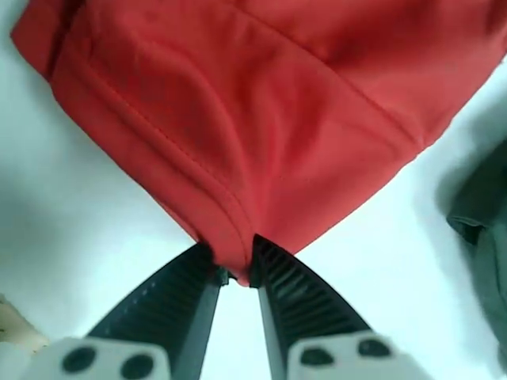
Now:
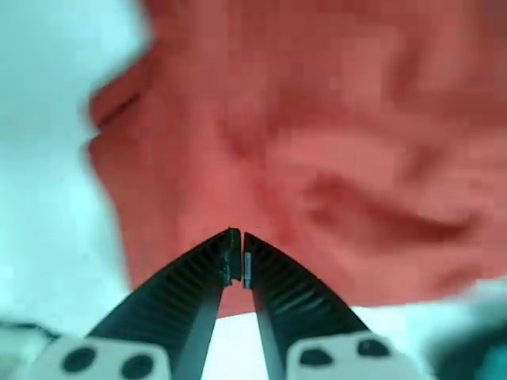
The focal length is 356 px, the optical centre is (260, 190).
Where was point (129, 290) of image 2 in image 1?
[77, 206]
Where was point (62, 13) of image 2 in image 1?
out of view
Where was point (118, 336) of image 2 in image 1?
on the gripper
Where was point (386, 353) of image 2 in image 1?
on the gripper
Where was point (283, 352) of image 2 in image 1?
on the gripper
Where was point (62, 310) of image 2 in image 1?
out of view
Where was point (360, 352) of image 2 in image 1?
on the gripper
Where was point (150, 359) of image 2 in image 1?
on the gripper
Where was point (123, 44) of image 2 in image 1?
out of view
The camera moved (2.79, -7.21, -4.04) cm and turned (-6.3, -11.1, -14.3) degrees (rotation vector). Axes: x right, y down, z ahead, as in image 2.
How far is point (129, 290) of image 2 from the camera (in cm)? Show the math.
Match in image 1: (77, 206)
Lens distortion: small
Without the rotation = (77, 206) rotated by (6.3, 11.1, 14.3) degrees = (162, 133)
Disparity in y = 133 − 290 = -157 px
Pixels from centre = 133 − 190 = -57 px
Depth = (focal length × move down − pixels from centre × move ahead) ÷ disparity = (356 × (-7.21) − (-57) × (-4.04)) ÷ (-157) = (-2566.76 − 230.28) ÷ (-157) = -2797.04 ÷ (-157) = 17.8 cm
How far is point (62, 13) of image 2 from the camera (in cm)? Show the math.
Match in image 1: out of view, so can't triangulate
Depth ≈ 13.0 cm
